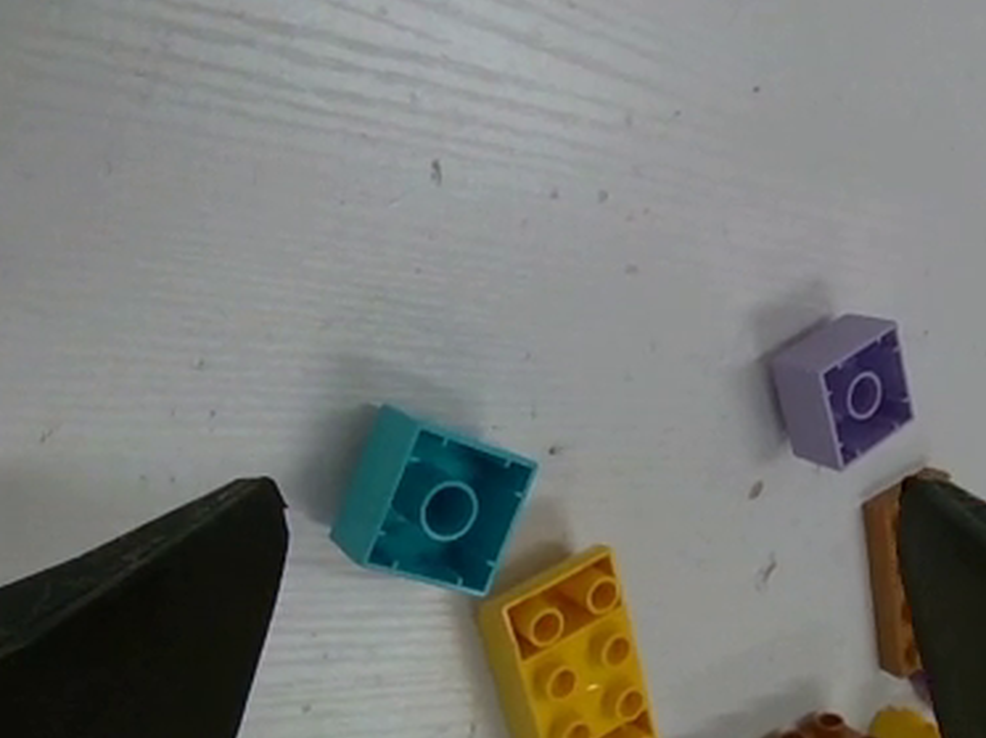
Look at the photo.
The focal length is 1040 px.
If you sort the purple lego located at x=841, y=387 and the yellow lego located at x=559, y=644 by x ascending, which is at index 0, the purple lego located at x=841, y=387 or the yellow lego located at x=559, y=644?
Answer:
the yellow lego
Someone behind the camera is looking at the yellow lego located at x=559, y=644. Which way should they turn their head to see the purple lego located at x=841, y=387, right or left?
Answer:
right
